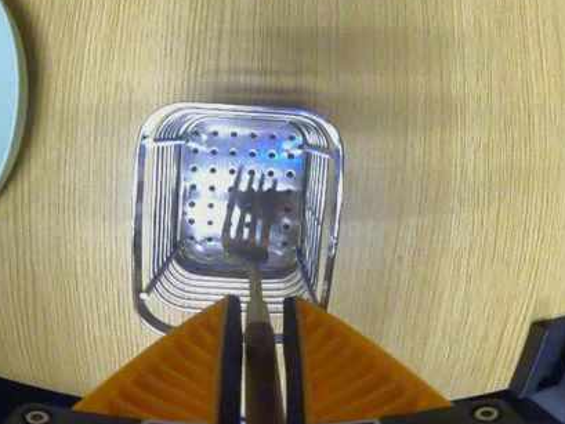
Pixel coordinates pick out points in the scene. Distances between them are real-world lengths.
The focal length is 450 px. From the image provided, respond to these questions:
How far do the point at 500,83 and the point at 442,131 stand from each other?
0.056 metres

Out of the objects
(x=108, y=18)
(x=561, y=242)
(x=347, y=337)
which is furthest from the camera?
(x=561, y=242)

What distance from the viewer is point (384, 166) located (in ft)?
0.843

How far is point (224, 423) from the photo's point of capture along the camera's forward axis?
86mm

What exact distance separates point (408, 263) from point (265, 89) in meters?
0.146

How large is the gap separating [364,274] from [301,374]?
169 millimetres

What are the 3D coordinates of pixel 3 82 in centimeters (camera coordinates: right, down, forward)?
(-17.2, -8.3, 22.8)

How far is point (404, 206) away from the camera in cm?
26.2

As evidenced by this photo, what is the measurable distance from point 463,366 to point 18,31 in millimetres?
395

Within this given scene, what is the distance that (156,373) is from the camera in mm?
104

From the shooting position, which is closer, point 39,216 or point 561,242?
point 39,216

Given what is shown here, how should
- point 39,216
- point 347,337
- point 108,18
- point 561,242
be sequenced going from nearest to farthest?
point 347,337
point 108,18
point 39,216
point 561,242

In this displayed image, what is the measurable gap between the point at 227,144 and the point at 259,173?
2.4 centimetres

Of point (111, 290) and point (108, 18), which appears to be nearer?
point (108, 18)

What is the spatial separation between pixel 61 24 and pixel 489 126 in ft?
0.911

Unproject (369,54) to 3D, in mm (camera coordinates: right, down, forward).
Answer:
(52, -103, 245)

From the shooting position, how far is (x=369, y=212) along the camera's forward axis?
0.261 metres

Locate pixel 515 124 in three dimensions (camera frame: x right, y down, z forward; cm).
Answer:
(15.1, -5.7, 25.8)

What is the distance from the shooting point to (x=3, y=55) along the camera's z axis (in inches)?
8.83

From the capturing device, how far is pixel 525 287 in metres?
0.280

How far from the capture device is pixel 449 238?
26.8 centimetres

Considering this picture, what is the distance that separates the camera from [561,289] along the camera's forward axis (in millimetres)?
283

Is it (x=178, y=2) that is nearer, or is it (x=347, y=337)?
(x=347, y=337)
